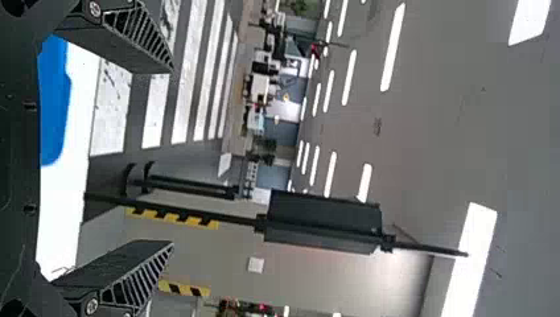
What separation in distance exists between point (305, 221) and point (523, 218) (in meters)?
1.315

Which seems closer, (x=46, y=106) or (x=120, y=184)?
(x=46, y=106)

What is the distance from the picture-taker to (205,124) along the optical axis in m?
4.701

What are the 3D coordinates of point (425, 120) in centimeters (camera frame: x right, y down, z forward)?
(156.8, -39.5, 306.4)

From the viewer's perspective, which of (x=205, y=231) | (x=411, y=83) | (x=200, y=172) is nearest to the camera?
(x=205, y=231)

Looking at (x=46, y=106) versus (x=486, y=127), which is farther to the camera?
(x=486, y=127)

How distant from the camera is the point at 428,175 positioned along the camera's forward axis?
2838 millimetres

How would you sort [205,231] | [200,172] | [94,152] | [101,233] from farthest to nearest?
[200,172] > [205,231] > [101,233] > [94,152]

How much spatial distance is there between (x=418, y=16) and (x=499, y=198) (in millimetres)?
2847

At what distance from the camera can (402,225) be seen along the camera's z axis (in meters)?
3.166

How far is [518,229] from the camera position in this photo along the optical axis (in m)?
1.733

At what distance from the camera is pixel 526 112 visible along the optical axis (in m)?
1.827

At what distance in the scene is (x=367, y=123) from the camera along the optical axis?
4.975 meters

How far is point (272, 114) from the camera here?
1372.5cm

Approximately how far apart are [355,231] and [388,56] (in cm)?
359.5

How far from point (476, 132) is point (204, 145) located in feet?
12.815

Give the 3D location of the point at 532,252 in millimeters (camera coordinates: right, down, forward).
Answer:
(1440, 546, 1614)

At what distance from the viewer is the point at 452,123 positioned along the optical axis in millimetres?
2586

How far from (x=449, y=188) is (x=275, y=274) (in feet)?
5.534

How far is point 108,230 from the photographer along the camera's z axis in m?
2.165

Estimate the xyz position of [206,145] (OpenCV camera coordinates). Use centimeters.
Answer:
(-130.3, -20.3, 506.5)

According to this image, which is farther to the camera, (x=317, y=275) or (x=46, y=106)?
(x=317, y=275)

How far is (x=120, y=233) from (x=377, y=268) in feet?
7.231
